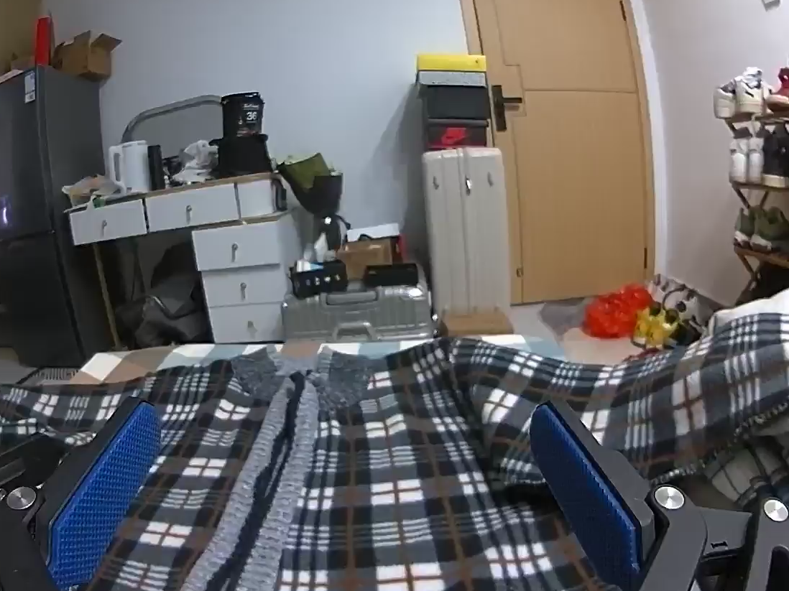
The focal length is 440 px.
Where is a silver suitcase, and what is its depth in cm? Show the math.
Location: (388, 313)
Opposite edges: (282, 315), (429, 308)
Size in pixels = sqrt((429 - 282)**2 + (315 - 308)**2) = 147 px
Physical size ~ 42.0 cm
Depth = focal length * physical size / size in pixels = 440 * 42.0 / 147 = 125.7 cm
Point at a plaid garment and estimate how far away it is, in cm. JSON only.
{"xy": [312, 527], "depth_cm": 28.2}
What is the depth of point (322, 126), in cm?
176.2
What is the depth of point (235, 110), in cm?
139.3
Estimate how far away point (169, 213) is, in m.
1.44
